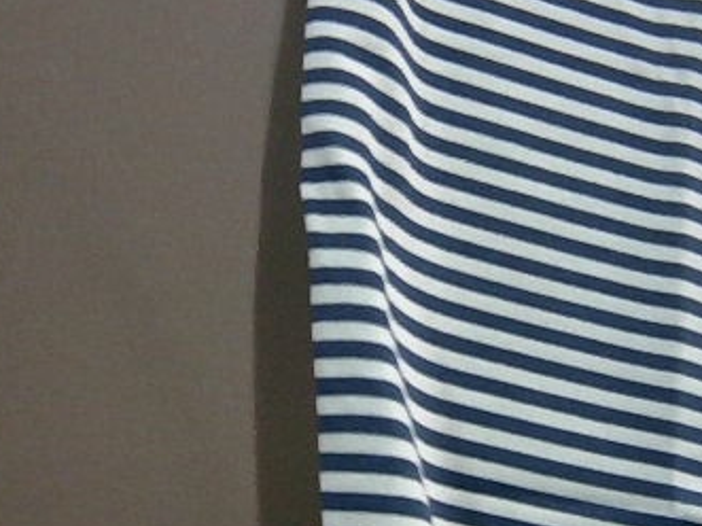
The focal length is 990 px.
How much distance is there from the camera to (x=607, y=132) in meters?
0.210

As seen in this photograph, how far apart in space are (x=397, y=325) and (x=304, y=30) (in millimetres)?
62

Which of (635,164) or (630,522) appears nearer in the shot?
(630,522)

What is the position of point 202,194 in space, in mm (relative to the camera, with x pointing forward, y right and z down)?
(192, -28, -13)

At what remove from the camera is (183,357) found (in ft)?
0.604

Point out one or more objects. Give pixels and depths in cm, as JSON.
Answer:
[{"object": "shirt", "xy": [692, 372], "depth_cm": 19.9}]

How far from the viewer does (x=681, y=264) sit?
0.673 ft

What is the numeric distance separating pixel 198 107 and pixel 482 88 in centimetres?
5.8

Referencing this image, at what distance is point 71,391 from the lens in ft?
0.589

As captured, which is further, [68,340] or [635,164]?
[635,164]

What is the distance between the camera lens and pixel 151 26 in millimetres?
198

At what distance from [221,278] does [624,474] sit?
0.088 meters

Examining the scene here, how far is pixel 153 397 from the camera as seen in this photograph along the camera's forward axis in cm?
18.2

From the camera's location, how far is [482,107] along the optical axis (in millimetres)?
207

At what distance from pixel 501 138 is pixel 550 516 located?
7.7cm

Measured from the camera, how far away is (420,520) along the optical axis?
167 millimetres

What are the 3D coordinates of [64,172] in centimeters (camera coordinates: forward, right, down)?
(18.8, -5.3, -1.7)
